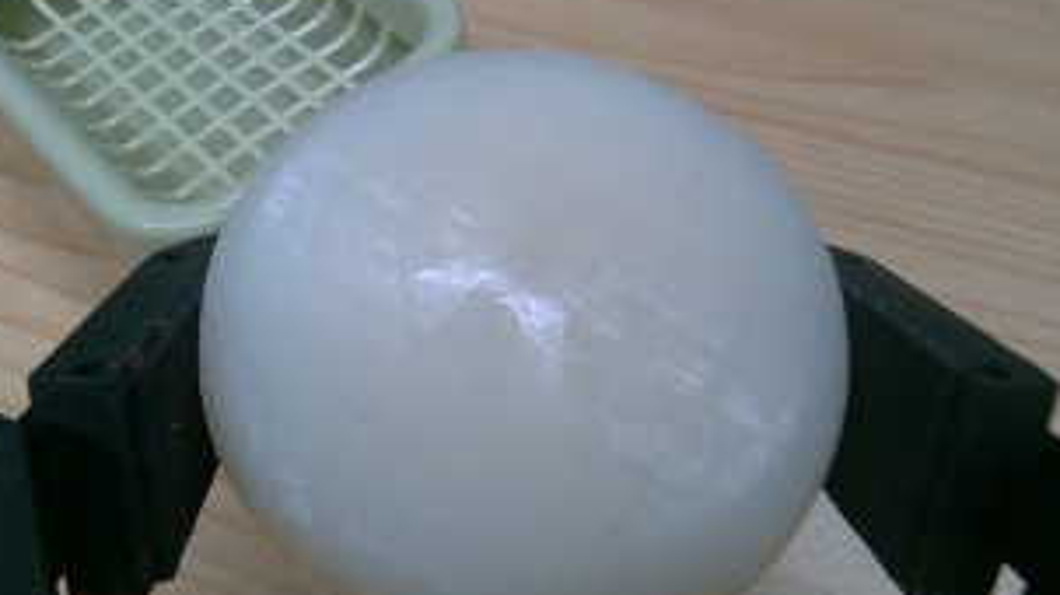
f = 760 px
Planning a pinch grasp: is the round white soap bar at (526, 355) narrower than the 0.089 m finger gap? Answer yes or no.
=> yes
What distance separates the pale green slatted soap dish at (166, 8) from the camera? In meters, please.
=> 0.195 m
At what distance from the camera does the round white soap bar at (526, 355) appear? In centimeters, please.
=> 6.8 cm
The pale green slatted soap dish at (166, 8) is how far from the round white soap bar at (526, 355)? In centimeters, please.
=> 16.6 cm
